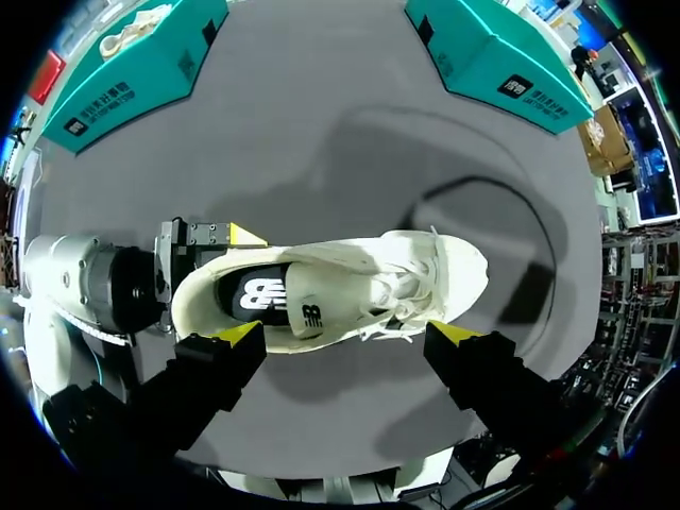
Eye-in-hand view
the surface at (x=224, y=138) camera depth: 22.8 centimetres
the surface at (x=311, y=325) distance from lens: 15.3 centimetres
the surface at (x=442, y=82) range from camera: 27.2 centimetres
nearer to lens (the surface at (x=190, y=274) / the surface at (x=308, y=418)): The surface at (x=190, y=274)
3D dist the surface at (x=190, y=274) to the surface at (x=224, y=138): 19.1 centimetres
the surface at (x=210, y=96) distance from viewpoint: 22.7 centimetres
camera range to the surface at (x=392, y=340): 23.9 centimetres
